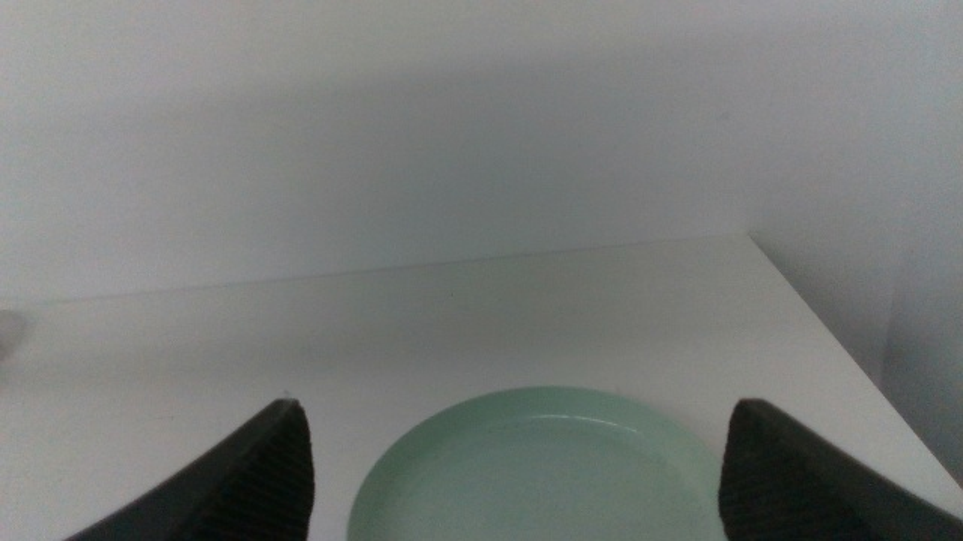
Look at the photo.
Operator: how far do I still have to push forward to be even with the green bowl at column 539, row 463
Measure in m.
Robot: Roughly 0.222 m ahead of the tips.
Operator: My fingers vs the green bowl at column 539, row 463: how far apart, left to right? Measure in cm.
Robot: From here, 2.7 cm to the right.
